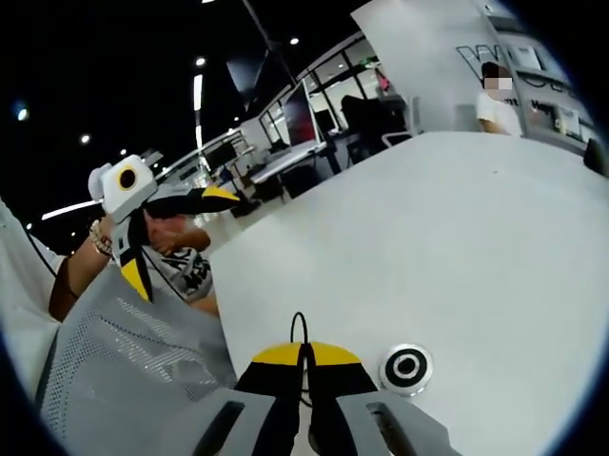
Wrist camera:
Can you tell how far pixel column 454, row 161 is from the camera?
A: 0.367 meters
B: 0.076 meters
C: 0.217 meters
D: 0.128 meters
=> A
Taking 0.6 meters as the threshold, is pixel column 443, row 123 beyond it from the camera?
A: Yes
B: No
=> A
Work out how far pixel column 282, row 123 is from the camera's viewpoint.
A: 2.062 meters
B: 3.637 meters
C: 6.416 meters
D: 11.318 meters
=> B
the depth at pixel column 312, row 312?
A: 0.111 meters
B: 0.214 meters
C: 0.058 meters
D: 0.030 meters
=> B
Who's closer to the camera, pixel column 371, row 363 or pixel column 423, row 353?
A: pixel column 423, row 353
B: pixel column 371, row 363
=> A
Estimate the true distance between pixel column 282, row 123 and pixel column 371, row 363.
A: 2.574 meters
B: 4.380 meters
=> B
